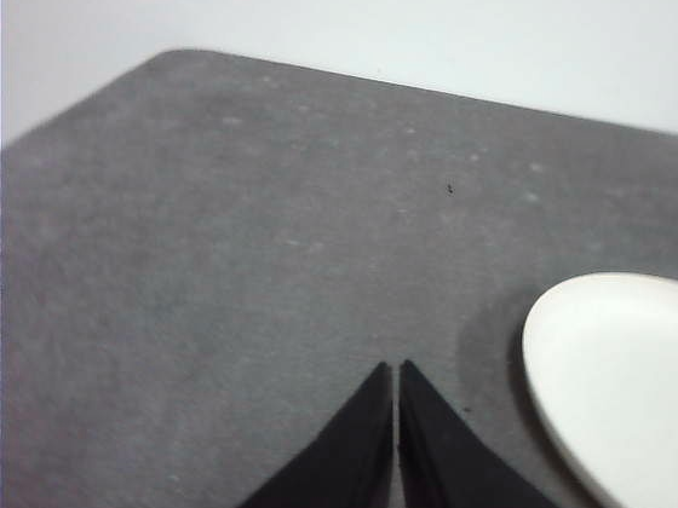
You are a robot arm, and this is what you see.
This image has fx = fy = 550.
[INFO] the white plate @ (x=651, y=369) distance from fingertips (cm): 25.1
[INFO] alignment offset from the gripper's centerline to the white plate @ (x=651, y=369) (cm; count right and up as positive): 14.8, -10.9
